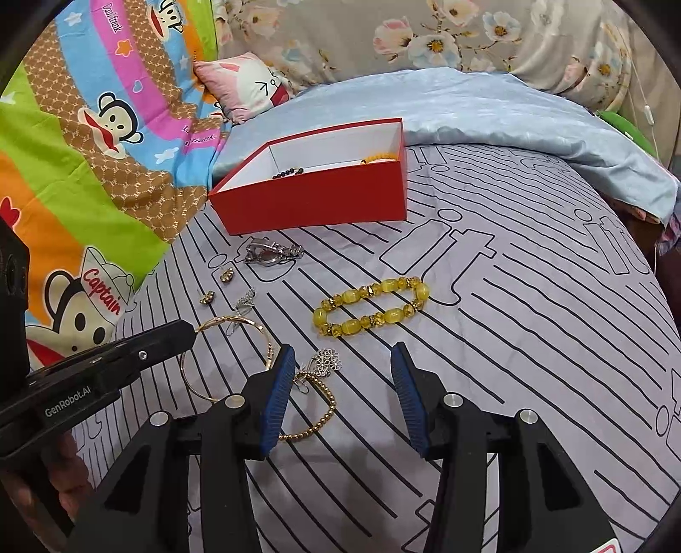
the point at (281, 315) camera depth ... 21.6 centimeters.
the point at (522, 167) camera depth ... 28.7 centimeters.
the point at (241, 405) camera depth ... 7.5 centimeters.
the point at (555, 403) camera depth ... 11.3 centimeters.
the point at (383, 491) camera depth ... 11.3 centimeters.
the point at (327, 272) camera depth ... 23.5 centimeters.
